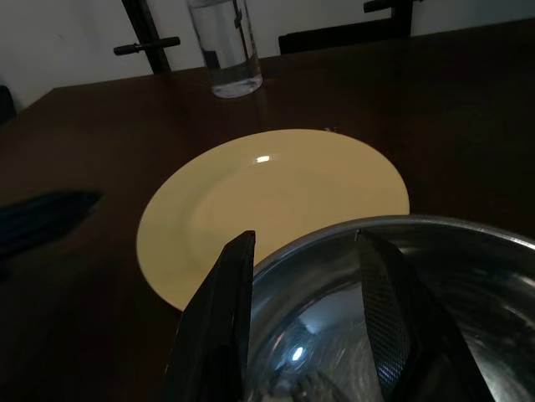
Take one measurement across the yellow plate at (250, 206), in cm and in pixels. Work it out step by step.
Real size ≈ 20.6 cm
Edges: (138, 254), (377, 152)
Size in the image = √((377 - 138)² + (254 - 152)²) = 260 px
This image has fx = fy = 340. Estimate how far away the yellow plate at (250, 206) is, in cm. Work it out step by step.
Distance = focal length · real size / size in the image = 340 · 20.6 / 260 = 26.9 cm
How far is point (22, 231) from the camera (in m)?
0.206
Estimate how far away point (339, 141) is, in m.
0.310
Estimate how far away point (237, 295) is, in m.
0.075
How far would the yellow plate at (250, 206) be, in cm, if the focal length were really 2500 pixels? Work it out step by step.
Distance = focal length · real size / size in the image = 2500 · 20.6 / 260 = 198.1 cm
